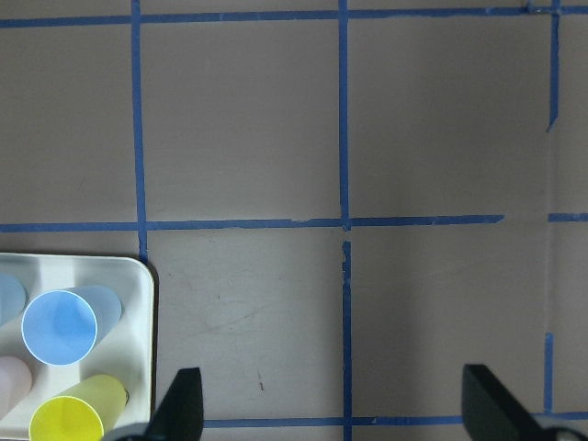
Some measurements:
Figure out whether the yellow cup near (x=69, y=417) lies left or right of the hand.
left
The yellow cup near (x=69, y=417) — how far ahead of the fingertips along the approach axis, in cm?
28.3 centimeters
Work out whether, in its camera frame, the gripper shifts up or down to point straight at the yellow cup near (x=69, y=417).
down
